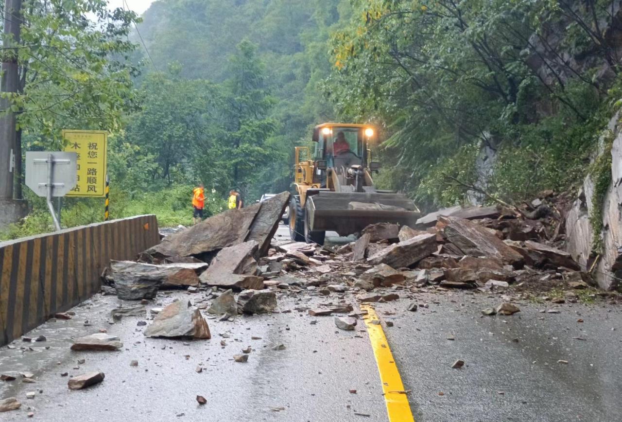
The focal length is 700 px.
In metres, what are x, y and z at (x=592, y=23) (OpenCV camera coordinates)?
(6.82, -4.55, 16.94)

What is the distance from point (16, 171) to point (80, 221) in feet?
7.32

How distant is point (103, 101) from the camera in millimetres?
16406

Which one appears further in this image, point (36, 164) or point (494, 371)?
point (36, 164)

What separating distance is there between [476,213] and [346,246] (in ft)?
9.63

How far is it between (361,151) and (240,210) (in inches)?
343

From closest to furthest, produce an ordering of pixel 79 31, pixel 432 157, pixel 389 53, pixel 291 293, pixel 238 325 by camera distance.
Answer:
pixel 238 325 < pixel 291 293 < pixel 79 31 < pixel 389 53 < pixel 432 157

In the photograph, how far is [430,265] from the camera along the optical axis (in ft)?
38.1

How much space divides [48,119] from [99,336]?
37.2ft

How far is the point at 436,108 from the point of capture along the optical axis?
75.9 feet

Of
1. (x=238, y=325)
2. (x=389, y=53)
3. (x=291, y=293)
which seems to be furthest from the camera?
(x=389, y=53)

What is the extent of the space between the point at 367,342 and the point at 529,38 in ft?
52.2

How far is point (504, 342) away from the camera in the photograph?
6.85m

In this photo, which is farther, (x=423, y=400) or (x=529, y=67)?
(x=529, y=67)

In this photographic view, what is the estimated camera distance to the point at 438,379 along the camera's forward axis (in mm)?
5492

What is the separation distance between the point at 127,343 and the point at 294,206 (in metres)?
14.9

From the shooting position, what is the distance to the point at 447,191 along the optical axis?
20719mm

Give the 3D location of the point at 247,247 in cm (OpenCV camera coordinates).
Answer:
(-99, 56, 1085)

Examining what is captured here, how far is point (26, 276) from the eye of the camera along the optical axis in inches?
275

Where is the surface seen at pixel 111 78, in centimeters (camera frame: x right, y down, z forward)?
(-477, -316, 1669)

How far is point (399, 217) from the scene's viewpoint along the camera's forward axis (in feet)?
56.0

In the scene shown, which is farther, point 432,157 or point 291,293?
point 432,157

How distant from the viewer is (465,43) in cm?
1947
